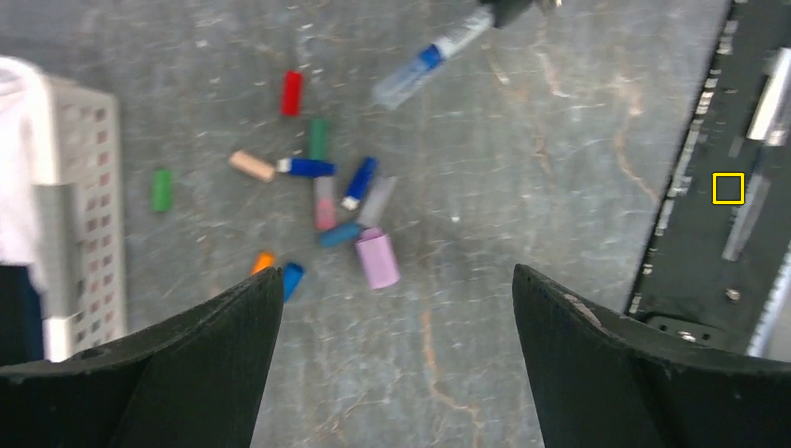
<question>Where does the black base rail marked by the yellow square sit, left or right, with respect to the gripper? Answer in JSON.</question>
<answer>{"estimate": "right"}</answer>
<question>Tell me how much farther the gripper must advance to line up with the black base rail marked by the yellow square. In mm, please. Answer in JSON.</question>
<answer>{"estimate_mm": 147}</answer>
